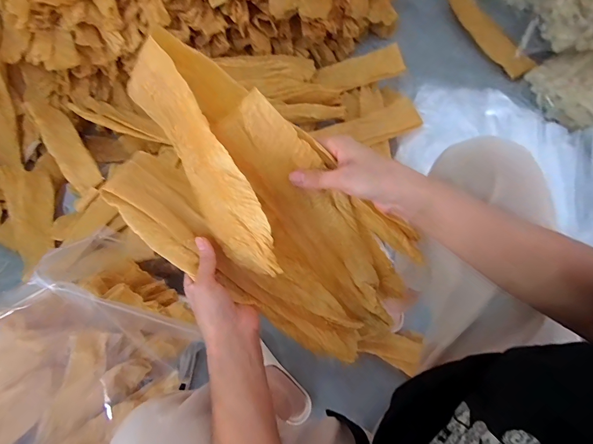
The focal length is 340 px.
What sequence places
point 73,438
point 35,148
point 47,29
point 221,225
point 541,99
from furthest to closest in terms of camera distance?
point 541,99 > point 35,148 > point 47,29 > point 73,438 > point 221,225

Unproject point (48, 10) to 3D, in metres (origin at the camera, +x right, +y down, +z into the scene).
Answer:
(-0.544, -0.461, 0.708)

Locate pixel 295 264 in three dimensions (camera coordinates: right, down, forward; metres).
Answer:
(-0.003, 0.053, 0.425)

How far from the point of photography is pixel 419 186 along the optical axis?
330 mm

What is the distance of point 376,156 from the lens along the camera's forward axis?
1.101ft

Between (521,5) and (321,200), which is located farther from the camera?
(521,5)

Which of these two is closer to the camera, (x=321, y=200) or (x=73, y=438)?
(x=321, y=200)

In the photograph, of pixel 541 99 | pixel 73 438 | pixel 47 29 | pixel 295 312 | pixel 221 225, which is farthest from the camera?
pixel 541 99

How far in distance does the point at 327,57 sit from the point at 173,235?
79.6 cm

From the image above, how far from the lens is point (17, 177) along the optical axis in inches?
30.41

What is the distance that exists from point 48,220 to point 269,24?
731mm

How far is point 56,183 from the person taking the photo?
0.81 metres

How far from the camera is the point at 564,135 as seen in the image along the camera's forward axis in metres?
0.90

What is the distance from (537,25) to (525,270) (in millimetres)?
934

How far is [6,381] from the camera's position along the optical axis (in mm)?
442

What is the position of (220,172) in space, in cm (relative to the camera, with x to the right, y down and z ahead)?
(-7.3, -4.7, 32.0)

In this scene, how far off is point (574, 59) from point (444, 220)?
3.024 feet

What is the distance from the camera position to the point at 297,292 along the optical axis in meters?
0.42

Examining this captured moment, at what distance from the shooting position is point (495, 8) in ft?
3.67

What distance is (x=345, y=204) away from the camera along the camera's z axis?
1.261 feet

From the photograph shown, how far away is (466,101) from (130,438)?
3.247 ft

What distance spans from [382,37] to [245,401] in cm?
111.7
